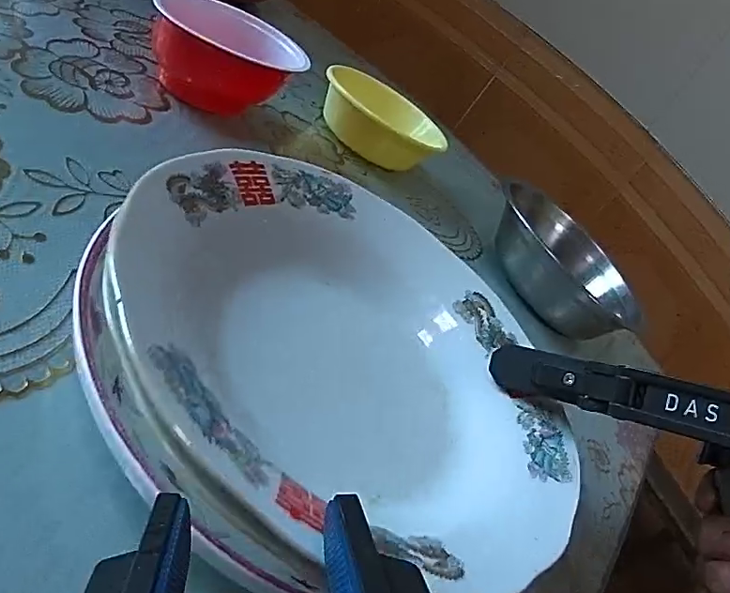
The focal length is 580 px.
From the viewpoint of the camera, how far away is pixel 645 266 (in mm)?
1236

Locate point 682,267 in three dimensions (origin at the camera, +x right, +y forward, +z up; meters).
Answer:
(0.739, 1.187, 0.081)

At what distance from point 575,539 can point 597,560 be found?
0.021 meters

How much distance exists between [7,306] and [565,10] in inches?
55.08

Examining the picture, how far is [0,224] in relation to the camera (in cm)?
19.2

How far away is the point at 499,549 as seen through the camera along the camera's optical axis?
0.179m

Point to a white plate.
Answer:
(336,361)

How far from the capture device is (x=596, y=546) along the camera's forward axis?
29.5cm

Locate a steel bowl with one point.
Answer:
[566, 267]

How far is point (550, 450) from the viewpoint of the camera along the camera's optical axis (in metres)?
0.227

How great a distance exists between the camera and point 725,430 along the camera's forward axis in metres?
0.194

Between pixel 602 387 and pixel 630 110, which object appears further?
pixel 630 110

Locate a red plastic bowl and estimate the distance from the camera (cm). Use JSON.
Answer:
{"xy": [228, 66], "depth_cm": 33.9}

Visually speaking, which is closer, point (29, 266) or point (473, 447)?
point (29, 266)

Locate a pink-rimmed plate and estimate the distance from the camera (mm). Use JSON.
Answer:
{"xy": [111, 399], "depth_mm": 131}

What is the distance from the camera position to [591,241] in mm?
540

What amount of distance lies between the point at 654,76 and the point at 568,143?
0.278m

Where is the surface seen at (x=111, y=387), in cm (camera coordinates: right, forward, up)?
(-6.2, 13.1, -2.2)

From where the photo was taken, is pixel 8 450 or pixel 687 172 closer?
pixel 8 450

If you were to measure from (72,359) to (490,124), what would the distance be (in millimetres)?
1345

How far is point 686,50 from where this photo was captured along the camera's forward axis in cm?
109.6

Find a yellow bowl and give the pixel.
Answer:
[383,122]
